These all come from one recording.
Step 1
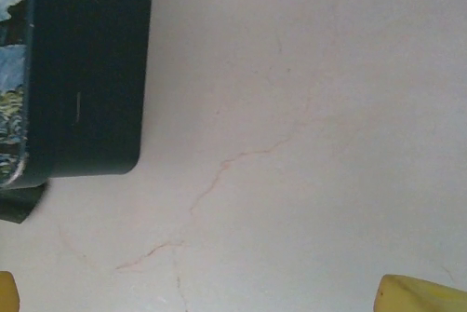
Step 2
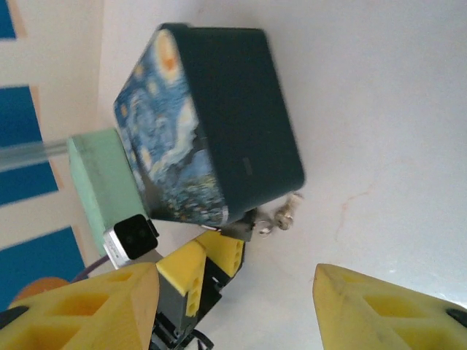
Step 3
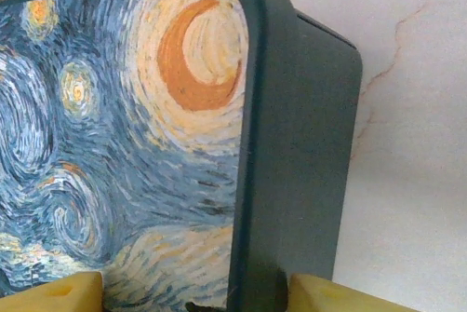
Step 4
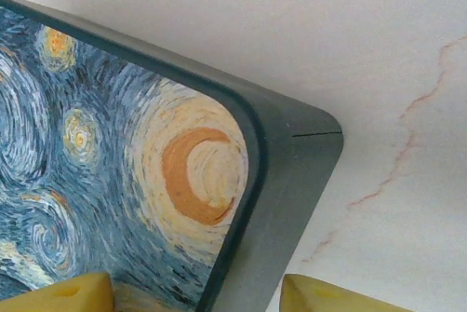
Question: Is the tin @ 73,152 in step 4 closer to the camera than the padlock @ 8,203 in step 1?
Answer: Yes

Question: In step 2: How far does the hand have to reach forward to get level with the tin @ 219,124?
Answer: 101 mm

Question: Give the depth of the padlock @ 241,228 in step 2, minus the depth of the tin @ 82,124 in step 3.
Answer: 168 mm

